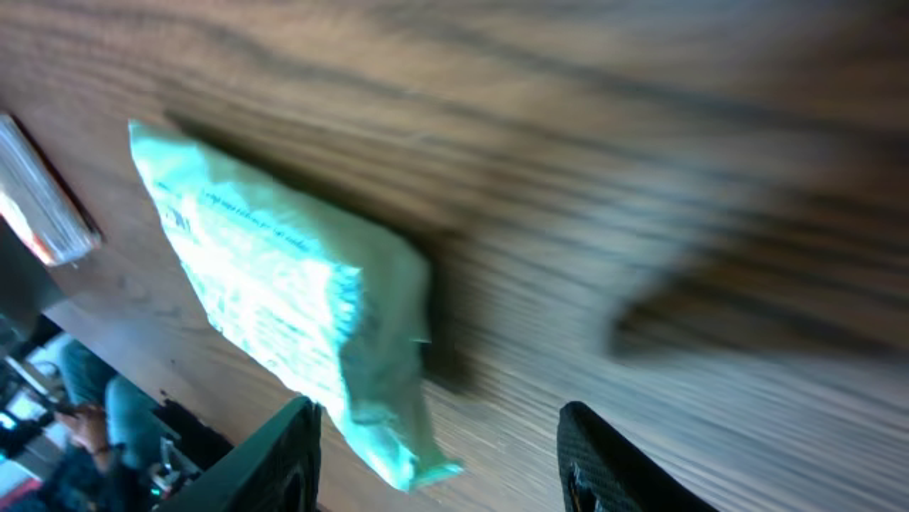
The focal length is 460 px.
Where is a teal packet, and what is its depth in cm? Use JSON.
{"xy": [286, 305], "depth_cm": 11.3}
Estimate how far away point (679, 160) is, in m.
0.070
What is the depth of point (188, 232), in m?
0.131
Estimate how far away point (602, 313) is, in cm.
9.5
